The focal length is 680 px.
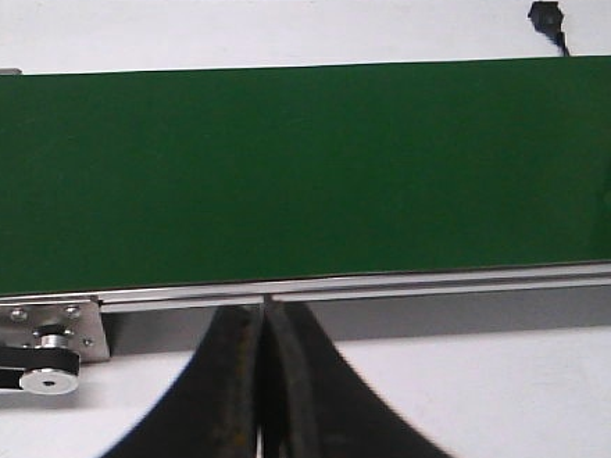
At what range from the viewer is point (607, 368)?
397 millimetres

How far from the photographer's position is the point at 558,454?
0.367 m

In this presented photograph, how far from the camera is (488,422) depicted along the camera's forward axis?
1.221ft

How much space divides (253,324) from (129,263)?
0.233 meters

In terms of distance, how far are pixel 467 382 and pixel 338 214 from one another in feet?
0.390

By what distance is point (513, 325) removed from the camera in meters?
0.408

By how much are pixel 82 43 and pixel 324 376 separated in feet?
1.585

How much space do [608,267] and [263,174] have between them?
7.06 inches

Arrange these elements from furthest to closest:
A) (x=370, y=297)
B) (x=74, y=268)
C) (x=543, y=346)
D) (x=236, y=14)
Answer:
(x=236, y=14) > (x=543, y=346) > (x=370, y=297) > (x=74, y=268)

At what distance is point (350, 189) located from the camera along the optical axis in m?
0.364

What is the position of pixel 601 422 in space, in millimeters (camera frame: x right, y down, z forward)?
(155, 101, 378)

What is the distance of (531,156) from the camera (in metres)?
0.388

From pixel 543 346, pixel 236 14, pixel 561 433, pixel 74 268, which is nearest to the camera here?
pixel 74 268

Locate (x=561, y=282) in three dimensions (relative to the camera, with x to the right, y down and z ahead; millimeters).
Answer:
(129, 27, 359)

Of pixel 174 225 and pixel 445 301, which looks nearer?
pixel 174 225

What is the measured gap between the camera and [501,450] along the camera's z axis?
1.197 ft

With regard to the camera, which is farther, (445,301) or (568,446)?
(445,301)

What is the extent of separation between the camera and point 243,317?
11.0 cm

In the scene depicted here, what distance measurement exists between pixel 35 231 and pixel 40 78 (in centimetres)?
11.0

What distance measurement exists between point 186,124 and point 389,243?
133 mm

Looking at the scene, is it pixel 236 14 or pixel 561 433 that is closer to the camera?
pixel 561 433

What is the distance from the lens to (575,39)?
0.560 metres

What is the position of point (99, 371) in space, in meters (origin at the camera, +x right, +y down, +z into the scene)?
(-0.111, 0.077, 0.366)
